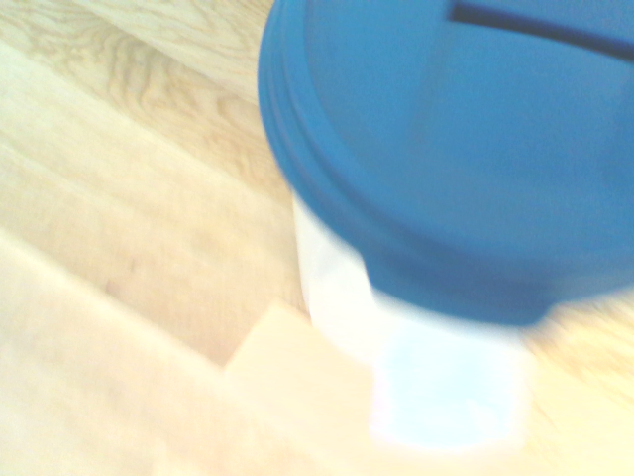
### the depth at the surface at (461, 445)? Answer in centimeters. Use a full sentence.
From where the picture was taken, the surface at (461, 445) is about 32.4 centimeters away.

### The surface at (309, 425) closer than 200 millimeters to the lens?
no

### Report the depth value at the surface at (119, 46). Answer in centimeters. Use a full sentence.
Along the camera's viewing axis, the surface at (119, 46) is 40.7 centimeters out.

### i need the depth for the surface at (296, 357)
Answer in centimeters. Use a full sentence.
In camera coordinates, the surface at (296, 357) has a depth of 33.9 centimeters.

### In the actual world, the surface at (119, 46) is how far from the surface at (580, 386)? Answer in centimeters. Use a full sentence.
As the crow flies, the surface at (119, 46) to the surface at (580, 386) is 35.5 centimeters.

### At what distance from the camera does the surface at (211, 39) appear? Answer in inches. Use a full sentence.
Measured from the camera, the surface at (211, 39) is 16.2 inches away.

